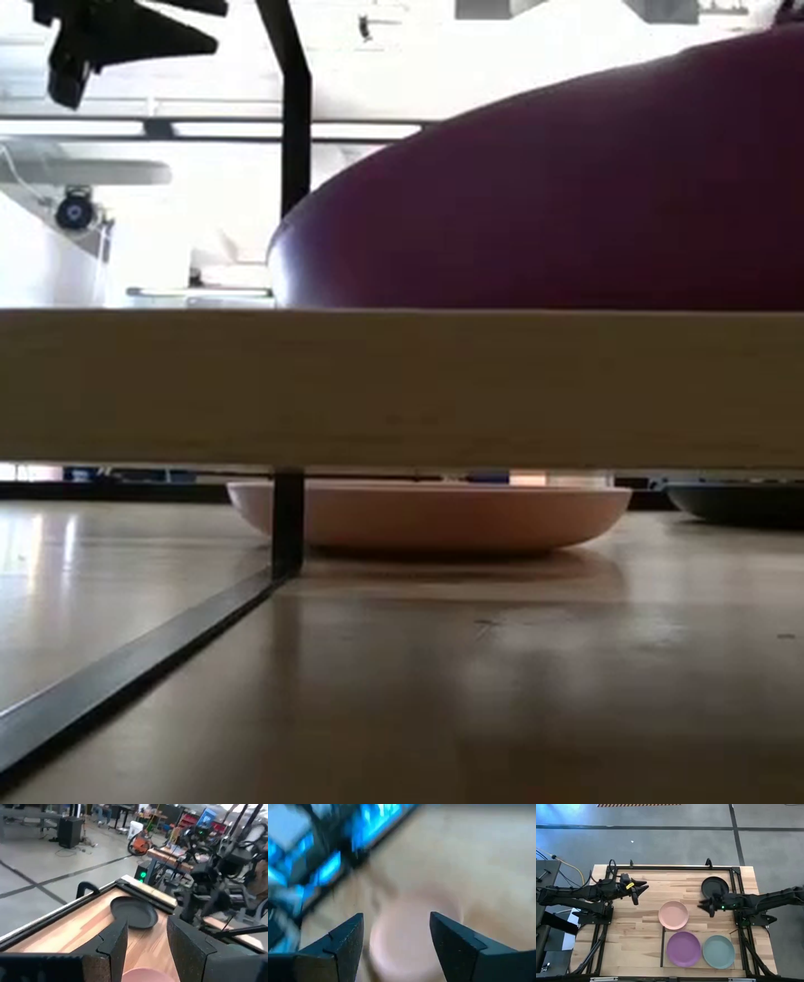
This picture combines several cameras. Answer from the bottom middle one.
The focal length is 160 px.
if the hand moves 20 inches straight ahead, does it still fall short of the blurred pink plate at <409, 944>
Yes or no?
No.
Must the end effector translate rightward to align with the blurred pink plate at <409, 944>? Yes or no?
Yes.
